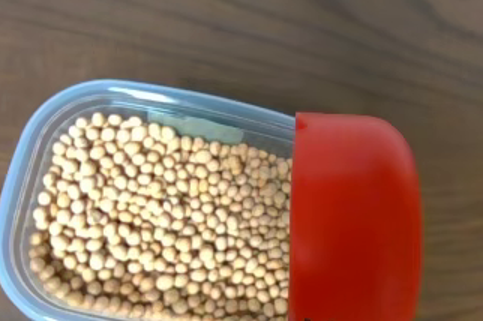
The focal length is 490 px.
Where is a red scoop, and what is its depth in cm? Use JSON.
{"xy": [354, 248], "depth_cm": 10.2}
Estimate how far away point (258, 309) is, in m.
0.244
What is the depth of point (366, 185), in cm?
10.6
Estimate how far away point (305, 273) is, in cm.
10.0
